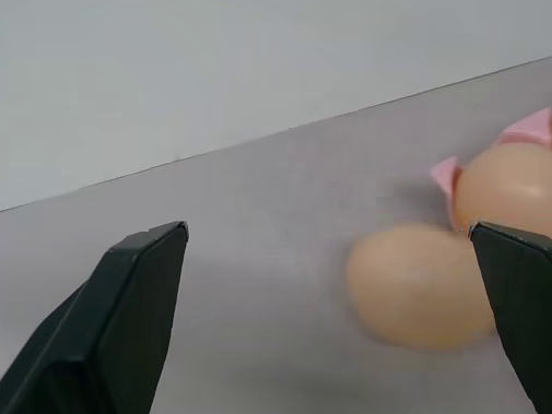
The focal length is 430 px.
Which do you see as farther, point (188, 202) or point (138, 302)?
point (188, 202)

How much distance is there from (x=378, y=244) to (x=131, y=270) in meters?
0.084

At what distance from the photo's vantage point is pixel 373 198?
17.3 cm

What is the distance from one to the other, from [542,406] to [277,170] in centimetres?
12.6

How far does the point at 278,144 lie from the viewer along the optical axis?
7.29 inches

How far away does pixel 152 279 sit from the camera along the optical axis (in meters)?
0.079

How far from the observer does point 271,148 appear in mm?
184

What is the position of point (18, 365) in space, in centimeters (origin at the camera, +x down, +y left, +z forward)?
(2.2, 3.6, 6.0)

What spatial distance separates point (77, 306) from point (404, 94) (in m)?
0.173

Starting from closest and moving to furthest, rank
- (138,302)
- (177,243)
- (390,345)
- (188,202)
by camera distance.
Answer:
1. (138,302)
2. (177,243)
3. (390,345)
4. (188,202)

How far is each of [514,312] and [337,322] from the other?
0.227 ft

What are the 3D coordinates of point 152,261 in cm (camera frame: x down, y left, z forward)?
(1.0, 2.3, 8.0)

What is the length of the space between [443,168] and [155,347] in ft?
0.372

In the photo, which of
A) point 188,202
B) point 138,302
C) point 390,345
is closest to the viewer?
point 138,302

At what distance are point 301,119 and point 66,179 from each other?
10.0cm

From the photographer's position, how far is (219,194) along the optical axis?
0.172 meters

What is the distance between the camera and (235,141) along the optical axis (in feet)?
0.607

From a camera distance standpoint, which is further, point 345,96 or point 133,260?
point 345,96

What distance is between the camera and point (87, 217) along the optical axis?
0.542 ft

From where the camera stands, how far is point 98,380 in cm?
6.1

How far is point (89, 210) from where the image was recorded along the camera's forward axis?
0.547 feet

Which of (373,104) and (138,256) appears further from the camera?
(373,104)

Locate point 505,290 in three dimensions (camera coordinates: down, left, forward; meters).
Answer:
(0.017, -0.048, 0.087)
